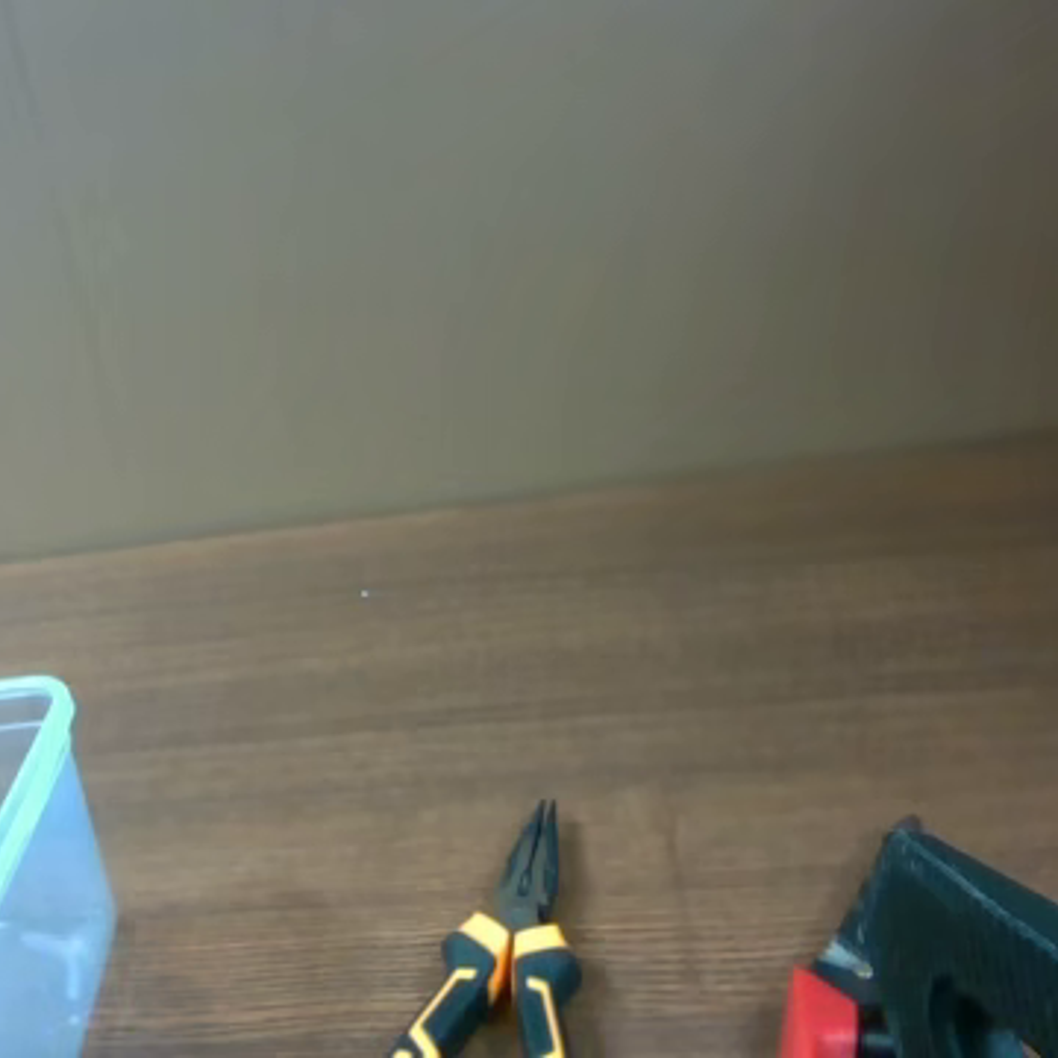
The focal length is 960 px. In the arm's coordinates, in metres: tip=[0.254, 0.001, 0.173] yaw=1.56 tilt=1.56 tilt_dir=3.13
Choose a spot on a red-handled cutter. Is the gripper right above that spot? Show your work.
Red-handled cutter: at (827, 1012)
Spot straight below the gripper: below the picture
Gap right in the picture ≈ 0.090 m
Gap up in the picture ≈ 0.109 m
Picture right, in the arm's axes = (cos(yaw), sin(yaw)) = (cos(1.56), sin(1.56)) = (0.011, 1.000)
Picture up, in the arm's axes = (-sin(yaw), cos(yaw)) = (-1.000, 0.011)
Move = gap right × picture right + gap up × picture up = 0.090 × (0.011, 1.000) + 0.109 × (-1.000, 0.011) = (-0.108, 0.091) m
Target = tip + move = (0.254, 0.001) + (-0.108, 0.091) = (0.146, 0.092) m
Length of the move = √((-0.108)² + 0.091²) = 0.141 m
Lined up (within 0.02 m)? 0.141 ≥ 0.02, so no
